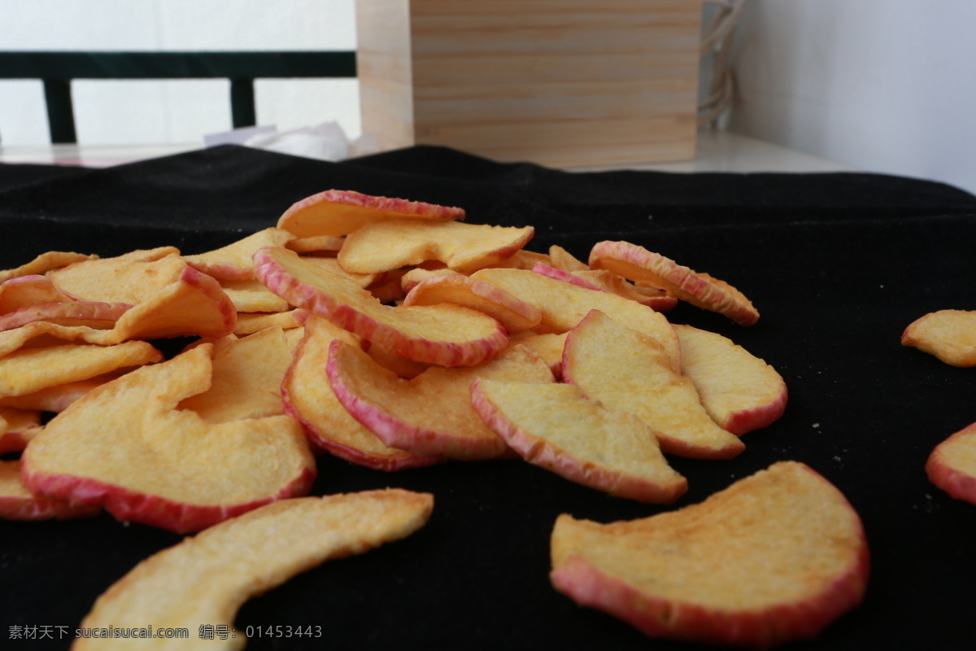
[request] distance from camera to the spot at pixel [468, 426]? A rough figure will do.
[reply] The distance between the camera and the spot at pixel [468, 426] comes out to 26 centimetres.
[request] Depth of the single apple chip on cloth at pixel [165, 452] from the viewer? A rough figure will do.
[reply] The camera sees the single apple chip on cloth at pixel [165, 452] at a depth of 25 centimetres.
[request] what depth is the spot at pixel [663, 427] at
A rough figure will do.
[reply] From the look of it, the spot at pixel [663, 427] is 26 centimetres from the camera.
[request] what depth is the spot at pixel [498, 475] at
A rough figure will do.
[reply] Relative to the camera, the spot at pixel [498, 475] sits at a depth of 25 centimetres.
